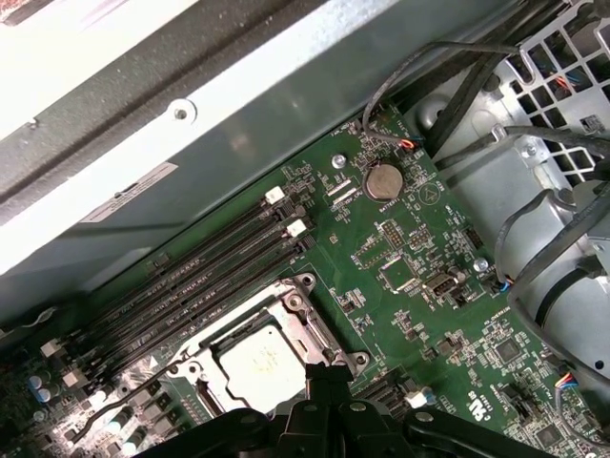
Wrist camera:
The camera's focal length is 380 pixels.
Given the spot at pixel (x=245, y=170) and the spot at pixel (x=542, y=392), the farther one from the lens is the spot at pixel (x=542, y=392).
Relative to the camera, the spot at pixel (x=71, y=143) sits at a depth of 2.5 inches.
The spot at pixel (x=245, y=170) and the spot at pixel (x=151, y=298) are 3.8 inches apart.
In this image, the depth of the spot at pixel (x=151, y=298) is roughly 8.5 inches.
